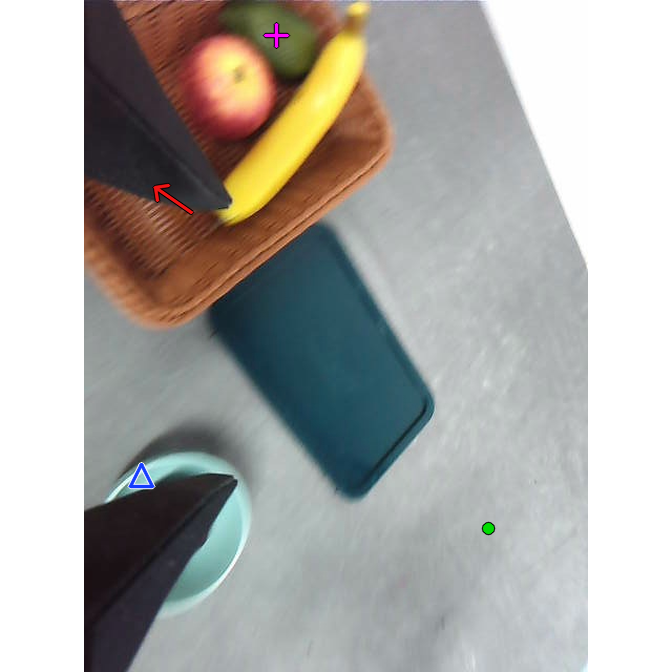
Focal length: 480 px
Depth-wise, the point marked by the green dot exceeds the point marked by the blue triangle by 25.6 cm.
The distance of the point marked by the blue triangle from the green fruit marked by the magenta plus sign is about 37.0 cm.
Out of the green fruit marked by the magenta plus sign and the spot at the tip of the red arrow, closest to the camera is the spot at the tip of the red arrow.
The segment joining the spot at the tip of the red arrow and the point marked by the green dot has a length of 66.3 cm.
